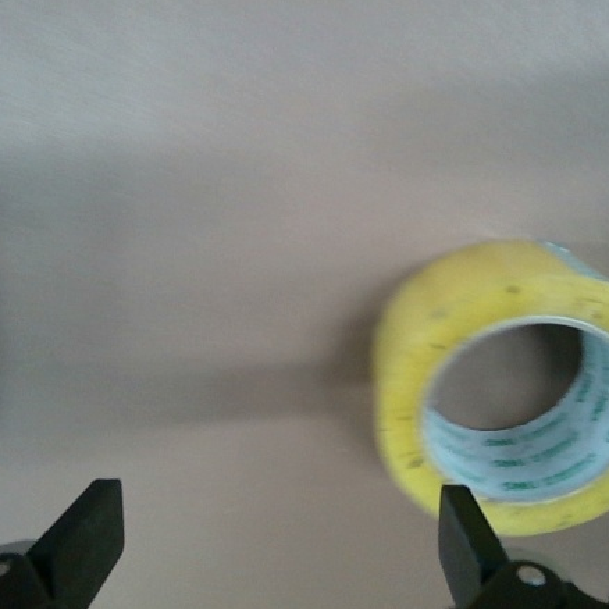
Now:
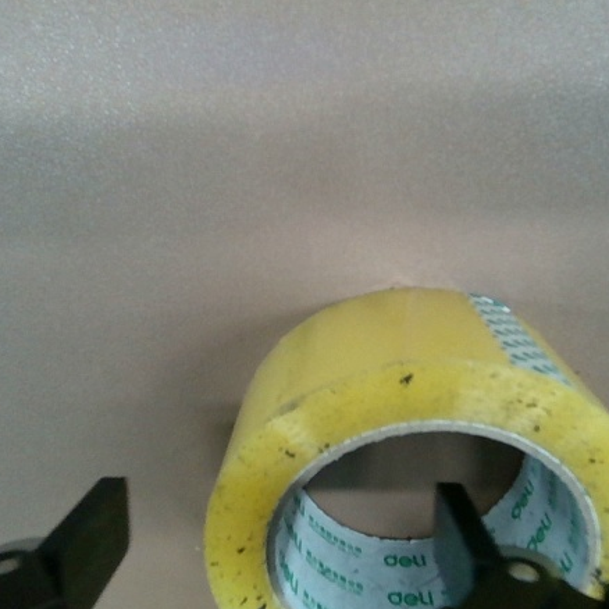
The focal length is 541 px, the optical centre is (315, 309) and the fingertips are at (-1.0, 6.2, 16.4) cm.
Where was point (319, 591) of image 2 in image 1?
[449, 455]
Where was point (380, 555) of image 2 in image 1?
[481, 440]
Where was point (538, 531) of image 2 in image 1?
[599, 404]
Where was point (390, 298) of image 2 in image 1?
[484, 246]
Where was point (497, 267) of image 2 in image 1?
[556, 220]
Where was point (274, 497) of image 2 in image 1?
[430, 377]
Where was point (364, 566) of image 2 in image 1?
[472, 446]
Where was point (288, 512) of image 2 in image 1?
[433, 395]
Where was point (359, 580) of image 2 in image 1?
[471, 453]
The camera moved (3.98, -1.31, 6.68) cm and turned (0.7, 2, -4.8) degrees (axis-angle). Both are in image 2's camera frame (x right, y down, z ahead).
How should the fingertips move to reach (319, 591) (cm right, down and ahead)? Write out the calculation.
In image 1: (449, 455)
Lens distortion: small
Without the rotation = (449, 455) rotated by (-0.7, -2, 4.8) degrees = (417, 471)
Parallax in y = 471 − 591 = -120 px
Pixels from centre = 471 − 309 = 162 px
Depth = (focal length × move down − pixels from centre × move ahead) ÷ parallax = (541 × (-1.31) − 162 × 6.68) ÷ (-120) = (-708.71 − 1082.16) ÷ (-120) = -1790.87 ÷ (-120) = 14.9 cm
Right of the camera = (x − centre x) × depth ÷ focal length = (319 − 315) × 14.9 ÷ 541 = 0.1 cm
Down from the camera = (y − centre y) × depth ÷ focal length = (591 − 309) × 14.9 ÷ 541 = 7.8 cm
From the fingertips = (right, down, depth) − fingertips = (0.1, 7.8, 14.9) − (-1.0, 6.2, 16.4) = (1.1, 1.6, -1.5) cm
Between the fingers? maybe
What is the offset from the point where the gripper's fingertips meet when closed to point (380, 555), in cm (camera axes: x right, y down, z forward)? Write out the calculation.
In image 1: (481, 440)
Lens distortion: small
Without the rotation = (481, 440) rotated by (-0.7, -2, 4.8) degrees = (449, 458)
Parallax in y = 458 − 555 = -97 px
Pixels from centre = 458 − 309 = 149 px
Depth = (focal length × move down − pixels from centre × move ahead) ÷ parallax = (541 × (-1.31) − 149 × 6.68) ÷ (-97) = (-708.71 − 995.32) ÷ (-97) = -1704.03 ÷ (-97) = 17.6 cm
Right of the camera = (x − centre x) × depth ÷ focal length = (380 − 315) × 17.6 ÷ 541 = 2.1 cm
Down from the camera = (y − centre y) × depth ÷ focal length = (555 − 309) × 17.6 ÷ 541 = 8.0 cm
From the fingertips = (right, down, depth) − fingertips = (2.1, 8.0, 17.6) − (-1.0, 6.2, 16.4) = (3.1, 1.8, 1.2) cm
Between the fingers? no
